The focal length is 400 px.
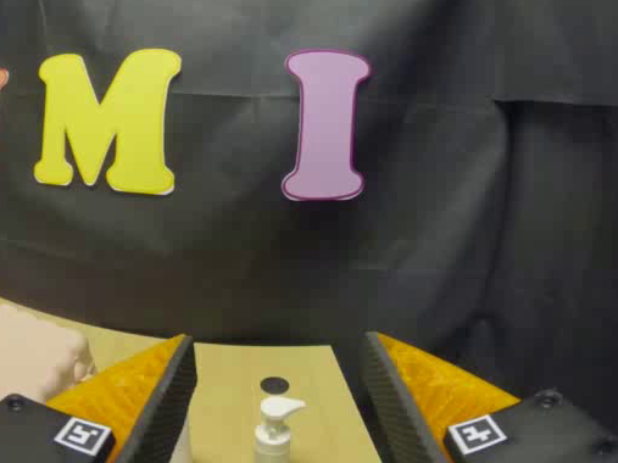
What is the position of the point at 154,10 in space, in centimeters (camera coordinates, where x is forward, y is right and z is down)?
(64.5, -30.3, -50.0)

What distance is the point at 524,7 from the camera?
0.683 metres

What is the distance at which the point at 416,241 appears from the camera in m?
0.843

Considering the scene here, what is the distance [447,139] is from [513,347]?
22.45 inches

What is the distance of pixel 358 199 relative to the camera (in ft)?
2.606

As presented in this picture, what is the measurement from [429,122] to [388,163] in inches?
5.34

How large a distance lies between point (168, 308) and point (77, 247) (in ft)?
0.828

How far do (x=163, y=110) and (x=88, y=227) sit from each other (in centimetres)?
32.1

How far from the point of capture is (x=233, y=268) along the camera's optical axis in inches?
31.85

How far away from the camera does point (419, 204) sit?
82.2cm

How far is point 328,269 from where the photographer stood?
0.831 m

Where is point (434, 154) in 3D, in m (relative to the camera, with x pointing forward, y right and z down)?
(0.797, 0.266, -0.179)

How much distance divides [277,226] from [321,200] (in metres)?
0.103

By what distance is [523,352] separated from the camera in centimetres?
80.2

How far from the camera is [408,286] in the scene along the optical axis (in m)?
0.861

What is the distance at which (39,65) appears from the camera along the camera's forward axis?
2.151 feet

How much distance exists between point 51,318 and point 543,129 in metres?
1.215

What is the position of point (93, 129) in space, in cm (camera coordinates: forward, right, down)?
(69.4, -43.0, -22.7)
